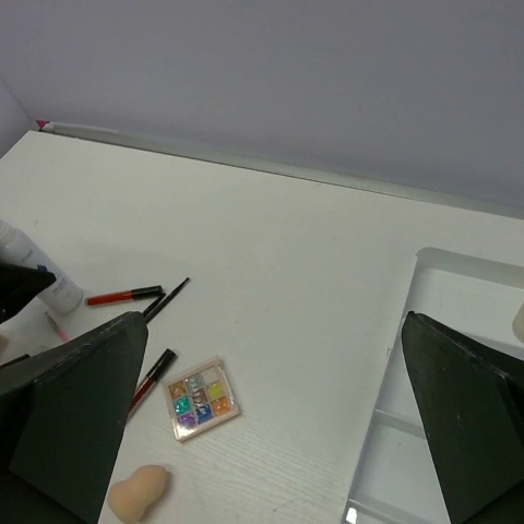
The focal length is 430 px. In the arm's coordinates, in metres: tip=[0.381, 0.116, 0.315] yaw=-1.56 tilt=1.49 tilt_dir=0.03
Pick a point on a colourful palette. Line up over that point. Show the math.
Colourful palette: at (201, 401)
Spot straight below the gripper: (328, 480)
Error right in the image ~ -0.131 m
Error up in the image ~ 0.079 m
Image right, in the arm's axes = (cos(yaw), sin(yaw)) = (cos(-1.56), sin(-1.56)) = (0.011, -1.000)
Image up, in the arm's axes = (-sin(yaw), cos(yaw)) = (1.000, 0.011)
Move = error right * image right + error up * image up = -0.131 * (0.011, -1.000) + 0.079 * (1.000, 0.011) = (0.078, 0.132) m
Goal = tip + move = (0.381, 0.116) + (0.078, 0.132) = (0.459, 0.248) m
Length of the move = sqrt(0.078**2 + 0.132**2) = 0.153 m
Lined up already (within 0.02 m)? 0.153 >= 0.02, so no
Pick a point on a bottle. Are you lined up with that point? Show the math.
Bottle: at (9, 245)
Spot straight below the gripper: (328, 480)
Error right in the image ~ -0.321 m
Error up in the image ~ 0.213 m
Image right, in the arm's axes = (cos(yaw), sin(yaw)) = (cos(-1.56), sin(-1.56)) = (0.011, -1.000)
Image up, in the arm's axes = (-sin(yaw), cos(yaw)) = (1.000, 0.011)
Move = error right * image right + error up * image up = -0.321 * (0.011, -1.000) + 0.213 * (1.000, 0.011) = (0.209, 0.323) m
Goal = tip + move = (0.381, 0.116) + (0.209, 0.323) = (0.590, 0.439) m
Length of the move = sqrt(0.209**2 + 0.323**2) = 0.385 m
Lined up (within 0.02 m)? 0.385 >= 0.02, so no
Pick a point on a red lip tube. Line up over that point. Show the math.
Red lip tube: at (152, 292)
Spot straight below the gripper: (328, 480)
Error right in the image ~ -0.209 m
Error up in the image ~ 0.220 m
Image right, in the arm's axes = (cos(yaw), sin(yaw)) = (cos(-1.56), sin(-1.56)) = (0.011, -1.000)
Image up, in the arm's axes = (-sin(yaw), cos(yaw)) = (1.000, 0.011)
Move = error right * image right + error up * image up = -0.209 * (0.011, -1.000) + 0.220 * (1.000, 0.011) = (0.218, 0.211) m
Goal = tip + move = (0.381, 0.116) + (0.218, 0.211) = (0.599, 0.327) m
Length of the move = sqrt(0.218**2 + 0.211**2) = 0.303 m
Lined up already (within 0.02 m)? 0.303 >= 0.02, so no
